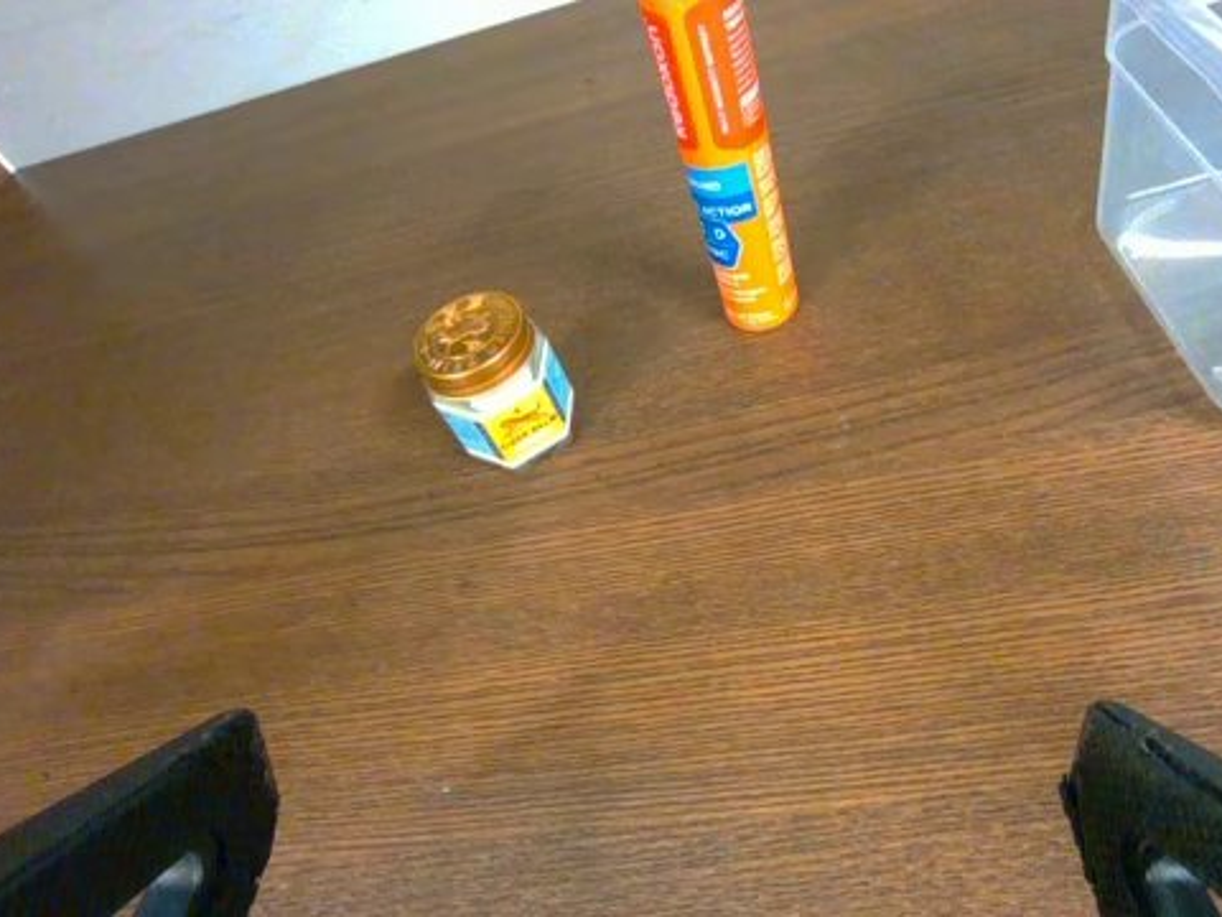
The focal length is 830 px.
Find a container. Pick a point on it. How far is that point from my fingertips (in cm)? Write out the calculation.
Where the fingertips would meet: pixel (672, 753), depth ≈ 9.5 cm
Container: pixel (500, 385), depth ≈ 26.4 cm
Ahead = object depth − fingertip depth = 26.4 − 9.5 = 16.9 cm
Right of the fingertips ≈ -5.7 cm
Down from the fingertips ≈ -5.8 cm
Straight-line distance = √(ahead² + right² + down²) = √(16.9² + (-5.7)² + (-5.8)²) = 18.8 cm
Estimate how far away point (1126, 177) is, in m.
0.24
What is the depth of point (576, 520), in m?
0.27
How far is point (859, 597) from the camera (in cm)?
23.1
